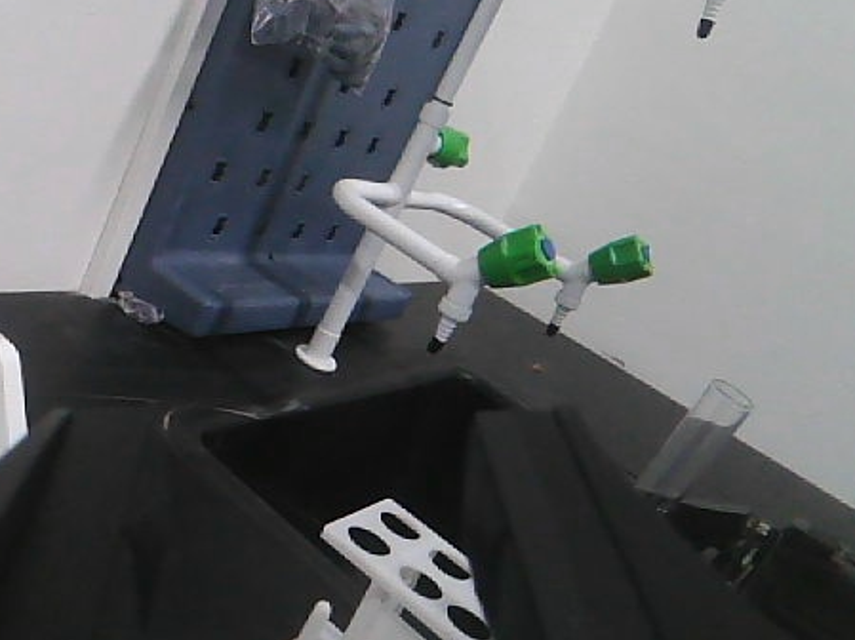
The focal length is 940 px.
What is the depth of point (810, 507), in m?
1.193
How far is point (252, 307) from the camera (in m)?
0.859
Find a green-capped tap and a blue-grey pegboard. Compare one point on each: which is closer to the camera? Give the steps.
Green-capped tap: pixel (518, 260), depth ~ 67.3 cm
Blue-grey pegboard: pixel (244, 244), depth ~ 95.5 cm
Depths: 67.3 < 95.5
Closer: green-capped tap
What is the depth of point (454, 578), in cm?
51.1
